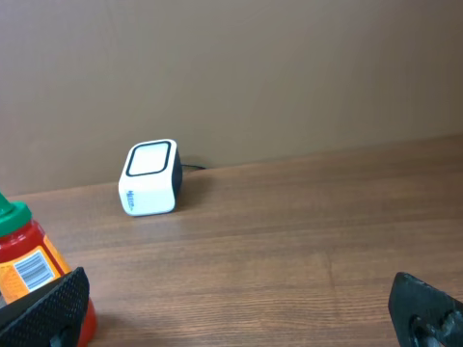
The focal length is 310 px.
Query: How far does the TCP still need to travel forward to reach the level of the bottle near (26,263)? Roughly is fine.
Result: Around 13 centimetres to go.
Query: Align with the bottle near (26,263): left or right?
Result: Left, judging by the image.
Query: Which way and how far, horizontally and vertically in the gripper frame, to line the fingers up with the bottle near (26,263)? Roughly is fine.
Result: It's 18 centimetres left and 10 centimetres down.
